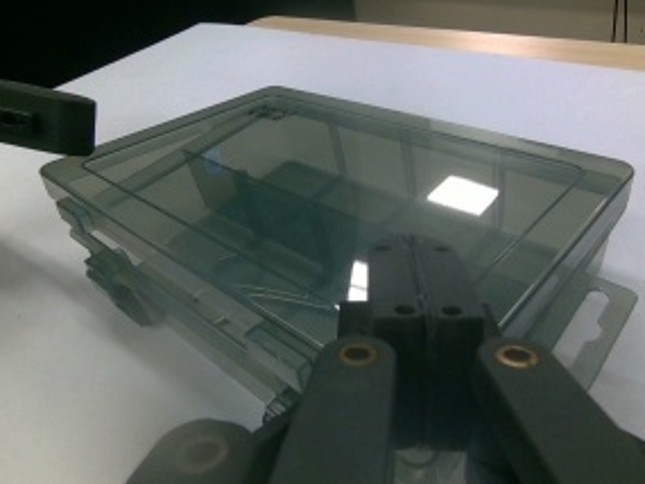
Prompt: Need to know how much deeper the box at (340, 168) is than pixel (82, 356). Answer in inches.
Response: by 2.2 inches

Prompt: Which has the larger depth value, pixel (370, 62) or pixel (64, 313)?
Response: Pixel (370, 62) is further away.

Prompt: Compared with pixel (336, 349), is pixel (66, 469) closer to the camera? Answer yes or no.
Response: No.

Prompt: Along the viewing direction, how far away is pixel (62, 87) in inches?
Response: 20.7 inches from the camera.

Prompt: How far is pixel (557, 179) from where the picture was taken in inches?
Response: I'd estimate 7.4 inches.

